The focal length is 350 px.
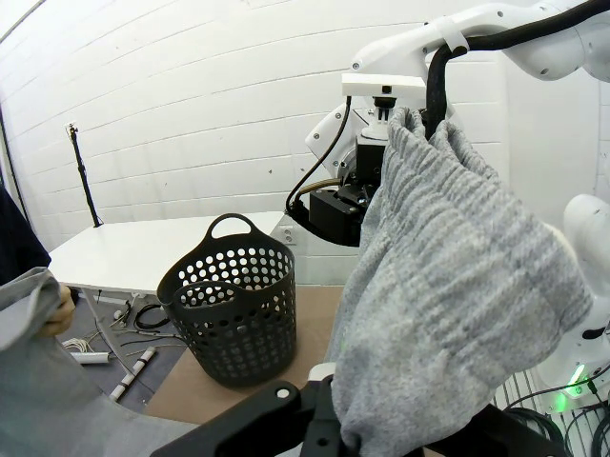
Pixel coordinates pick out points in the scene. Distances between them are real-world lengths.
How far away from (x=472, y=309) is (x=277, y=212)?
1.346 metres

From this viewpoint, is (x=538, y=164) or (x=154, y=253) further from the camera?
(x=538, y=164)

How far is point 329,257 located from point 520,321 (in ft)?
5.913

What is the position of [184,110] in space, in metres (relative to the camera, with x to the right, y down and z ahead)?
(-0.665, -0.678, 1.758)

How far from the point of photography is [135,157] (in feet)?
6.382

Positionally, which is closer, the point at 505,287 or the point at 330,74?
the point at 505,287

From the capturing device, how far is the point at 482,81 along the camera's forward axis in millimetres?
1392

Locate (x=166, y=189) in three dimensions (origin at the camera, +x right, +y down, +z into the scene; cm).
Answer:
(-84.1, -26.1, 198.1)

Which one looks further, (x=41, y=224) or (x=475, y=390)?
(x=41, y=224)

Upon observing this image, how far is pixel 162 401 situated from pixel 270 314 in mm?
276

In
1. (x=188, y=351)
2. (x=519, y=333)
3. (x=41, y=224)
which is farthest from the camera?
(x=41, y=224)

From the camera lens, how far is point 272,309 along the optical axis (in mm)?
515

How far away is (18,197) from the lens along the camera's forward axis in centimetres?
237.5

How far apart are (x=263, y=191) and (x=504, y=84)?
1.344 meters

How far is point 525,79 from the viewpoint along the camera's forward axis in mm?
1238

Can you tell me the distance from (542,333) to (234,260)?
663mm

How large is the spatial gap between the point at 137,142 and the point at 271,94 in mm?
907

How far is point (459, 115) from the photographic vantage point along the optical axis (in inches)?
58.68

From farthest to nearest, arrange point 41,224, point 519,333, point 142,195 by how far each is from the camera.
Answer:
point 41,224, point 142,195, point 519,333

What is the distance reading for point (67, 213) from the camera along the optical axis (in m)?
2.314

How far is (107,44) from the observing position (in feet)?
5.496

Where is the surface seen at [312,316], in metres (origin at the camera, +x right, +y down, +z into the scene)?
(0.018, 0.182, 0.730)

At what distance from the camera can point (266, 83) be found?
1.618 metres
